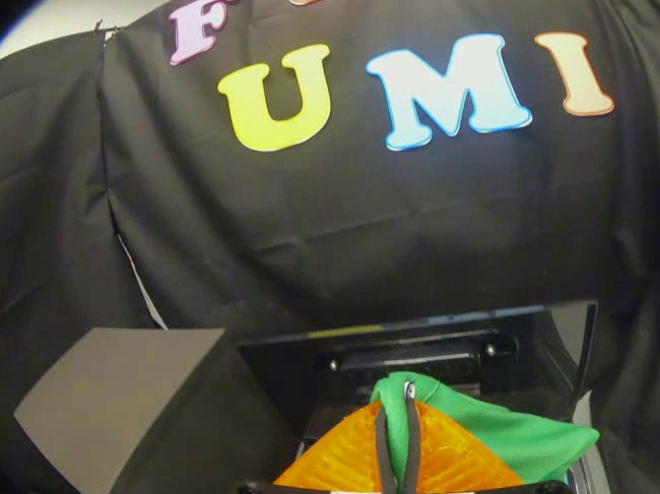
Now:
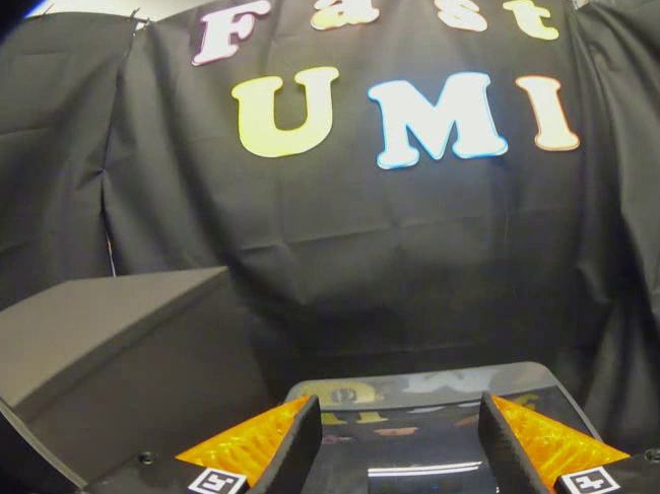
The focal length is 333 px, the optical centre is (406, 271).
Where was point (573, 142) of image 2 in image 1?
[607, 105]
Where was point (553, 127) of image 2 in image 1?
[583, 89]
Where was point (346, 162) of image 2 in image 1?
[353, 147]
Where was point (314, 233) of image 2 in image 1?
[331, 226]
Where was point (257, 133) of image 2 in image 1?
[253, 127]
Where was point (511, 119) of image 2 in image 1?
[533, 83]
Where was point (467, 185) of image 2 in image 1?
[489, 162]
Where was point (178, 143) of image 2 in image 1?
[175, 149]
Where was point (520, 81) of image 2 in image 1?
[540, 39]
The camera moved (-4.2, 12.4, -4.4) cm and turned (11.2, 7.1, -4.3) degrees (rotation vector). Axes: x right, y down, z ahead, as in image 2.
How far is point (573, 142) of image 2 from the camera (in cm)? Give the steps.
Match in image 1: (607, 105)
Lens distortion: too large to triangulate
Depth ≈ 81.8 cm
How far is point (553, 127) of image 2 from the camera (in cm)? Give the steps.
Match in image 1: (583, 89)
Lens distortion: too large to triangulate
Depth ≈ 80.8 cm
